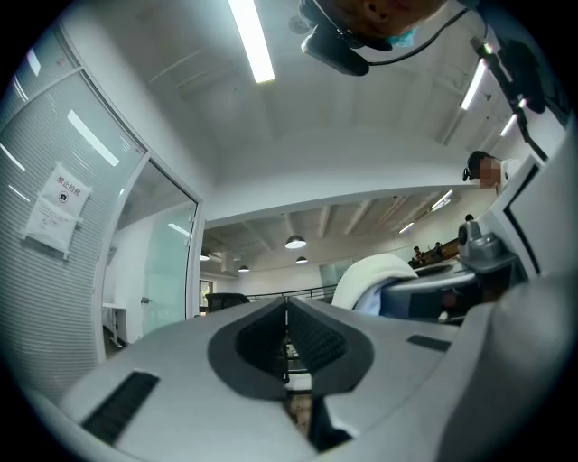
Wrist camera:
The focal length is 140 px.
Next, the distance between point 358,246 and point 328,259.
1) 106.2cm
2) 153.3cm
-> 2
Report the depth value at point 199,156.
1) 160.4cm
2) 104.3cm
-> 1
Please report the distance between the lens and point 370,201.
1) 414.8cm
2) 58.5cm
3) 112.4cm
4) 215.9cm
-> 1
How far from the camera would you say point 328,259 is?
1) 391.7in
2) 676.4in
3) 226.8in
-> 3
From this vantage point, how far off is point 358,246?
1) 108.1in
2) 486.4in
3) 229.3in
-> 3
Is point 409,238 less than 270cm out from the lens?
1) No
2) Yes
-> 1
